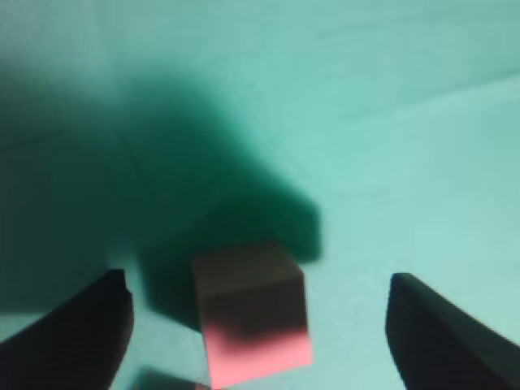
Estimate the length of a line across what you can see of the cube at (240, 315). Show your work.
Real span ≈ 3.0 cm
Opposite edges: (200, 322), (304, 304)
Span in pixels = sqrt((304 - 200)^2 + (322 - 304)^2) = 106 px
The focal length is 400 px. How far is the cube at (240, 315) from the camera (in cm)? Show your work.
Distance = focal length * real span / span in pixels = 400 * 3.0 / 106 = 11.3 cm
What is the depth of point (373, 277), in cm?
15.8
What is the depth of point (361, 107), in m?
0.143
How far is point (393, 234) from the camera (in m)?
0.156
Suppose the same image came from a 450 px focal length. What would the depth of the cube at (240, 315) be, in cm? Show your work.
Distance = focal length * real span / span in pixels = 450 * 3.0 / 106 = 12.7 cm
